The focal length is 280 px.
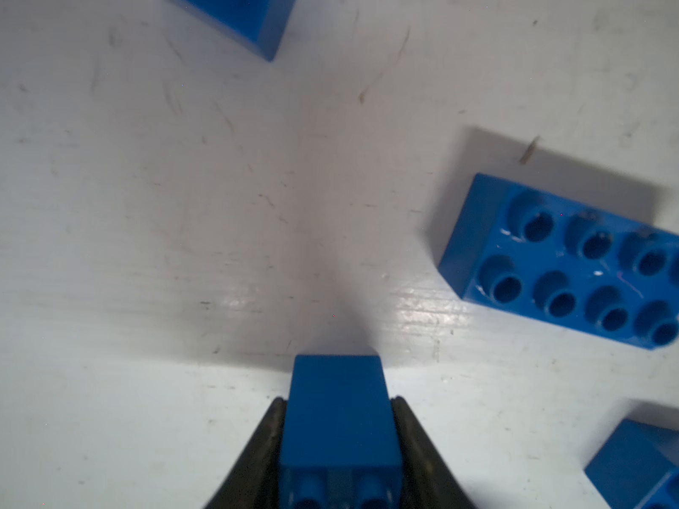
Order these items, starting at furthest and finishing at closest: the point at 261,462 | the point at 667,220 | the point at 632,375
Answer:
the point at 632,375 → the point at 667,220 → the point at 261,462

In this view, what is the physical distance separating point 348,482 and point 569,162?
0.102 metres

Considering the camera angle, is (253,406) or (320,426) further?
(253,406)

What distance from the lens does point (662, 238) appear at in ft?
0.236

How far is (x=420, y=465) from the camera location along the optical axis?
68 mm

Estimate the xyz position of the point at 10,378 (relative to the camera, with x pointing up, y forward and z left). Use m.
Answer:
(-0.043, 0.105, 0.122)

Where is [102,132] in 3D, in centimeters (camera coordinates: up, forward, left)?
(3.2, 7.8, 6.6)

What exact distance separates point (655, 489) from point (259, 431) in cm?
14.4

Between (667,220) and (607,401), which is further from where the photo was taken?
(607,401)

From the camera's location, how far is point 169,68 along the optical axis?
7.4cm

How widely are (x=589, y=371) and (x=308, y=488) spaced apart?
112 mm

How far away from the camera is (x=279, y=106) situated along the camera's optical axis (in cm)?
7.8

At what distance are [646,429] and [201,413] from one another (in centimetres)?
18.0

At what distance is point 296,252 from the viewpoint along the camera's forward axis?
3.63 inches

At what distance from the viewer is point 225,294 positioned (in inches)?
3.80

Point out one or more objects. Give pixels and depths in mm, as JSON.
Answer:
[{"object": "small blue lego brick", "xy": [338, 418], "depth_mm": 82}, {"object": "long blue brick", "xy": [583, 260], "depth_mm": 72}]

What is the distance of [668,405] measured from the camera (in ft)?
0.390

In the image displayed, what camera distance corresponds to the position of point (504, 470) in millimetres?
130
